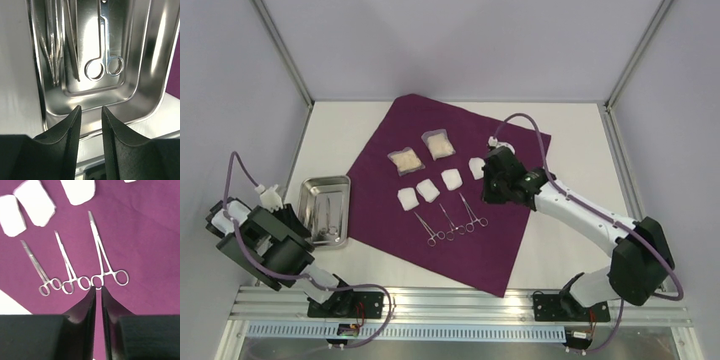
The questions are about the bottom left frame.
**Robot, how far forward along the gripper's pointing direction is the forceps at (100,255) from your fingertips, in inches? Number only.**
4.1

